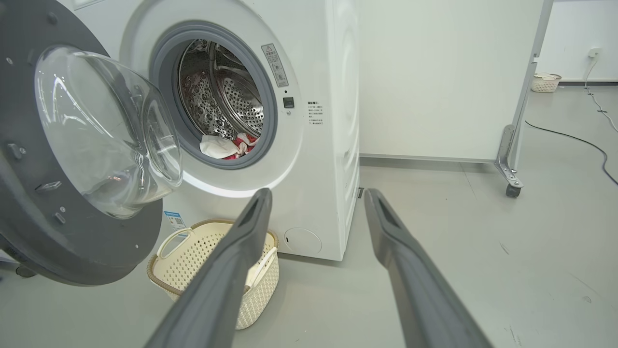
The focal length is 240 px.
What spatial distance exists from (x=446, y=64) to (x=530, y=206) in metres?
0.575

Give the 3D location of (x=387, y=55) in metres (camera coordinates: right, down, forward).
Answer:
(0.281, -0.481, 0.836)

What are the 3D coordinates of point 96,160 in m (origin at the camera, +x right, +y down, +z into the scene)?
(-0.294, -0.041, 0.319)

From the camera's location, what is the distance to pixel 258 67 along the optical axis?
0.440 metres

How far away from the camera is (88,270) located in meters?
0.286

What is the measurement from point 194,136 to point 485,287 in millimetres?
831

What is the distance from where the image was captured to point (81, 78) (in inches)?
12.46

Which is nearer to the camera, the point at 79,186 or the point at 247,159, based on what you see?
the point at 79,186

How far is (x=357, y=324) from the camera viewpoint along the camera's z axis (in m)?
0.526

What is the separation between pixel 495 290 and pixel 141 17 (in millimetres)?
1003

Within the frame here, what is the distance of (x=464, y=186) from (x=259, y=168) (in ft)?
2.723

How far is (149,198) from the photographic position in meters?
0.398

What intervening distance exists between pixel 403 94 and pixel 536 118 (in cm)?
127.9

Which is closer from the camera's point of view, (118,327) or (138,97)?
(138,97)

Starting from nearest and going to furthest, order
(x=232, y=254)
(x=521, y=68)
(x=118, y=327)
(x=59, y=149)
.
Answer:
(x=232, y=254) → (x=59, y=149) → (x=118, y=327) → (x=521, y=68)

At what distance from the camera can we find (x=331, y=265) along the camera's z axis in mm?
676

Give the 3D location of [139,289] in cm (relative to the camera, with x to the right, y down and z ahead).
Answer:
(-48.2, 28.3, 66.1)

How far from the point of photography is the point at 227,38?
1.405 ft

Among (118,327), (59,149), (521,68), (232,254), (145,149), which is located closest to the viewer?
(232,254)

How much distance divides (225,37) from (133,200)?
1.075 ft

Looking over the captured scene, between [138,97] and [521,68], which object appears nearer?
[138,97]

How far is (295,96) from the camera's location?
455 mm

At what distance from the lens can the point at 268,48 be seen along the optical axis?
1.363 ft
